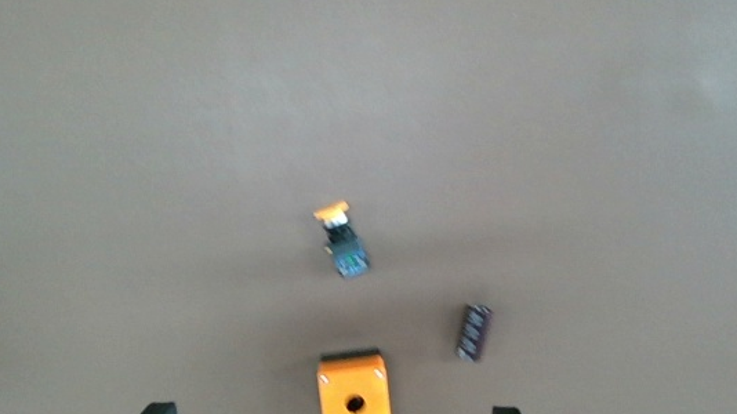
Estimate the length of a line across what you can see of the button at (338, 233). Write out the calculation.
Physical span ≈ 8.3 cm
Edges: (328, 206), (355, 275)
Span in the image = √((355 − 328)² + (275 − 206)²) = 74 px
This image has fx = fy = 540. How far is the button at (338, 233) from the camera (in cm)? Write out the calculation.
Distance = focal length × physical span ÷ span in the image = 540 × 8.3 ÷ 74 = 60.6 cm
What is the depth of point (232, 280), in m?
0.612
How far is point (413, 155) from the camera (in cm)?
61.0
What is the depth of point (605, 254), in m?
0.640
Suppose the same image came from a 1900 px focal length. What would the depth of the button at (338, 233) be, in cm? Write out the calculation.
Distance = focal length × physical span ÷ span in the image = 1900 × 8.3 ÷ 74 = 213.1 cm
